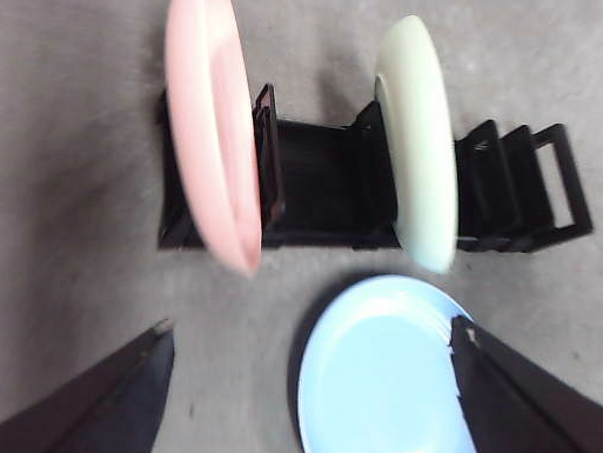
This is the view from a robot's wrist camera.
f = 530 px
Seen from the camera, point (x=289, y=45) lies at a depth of 524 millimetres.
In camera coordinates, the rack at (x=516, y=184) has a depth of 535 millimetres.
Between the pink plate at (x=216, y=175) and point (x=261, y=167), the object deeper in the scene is point (x=261, y=167).
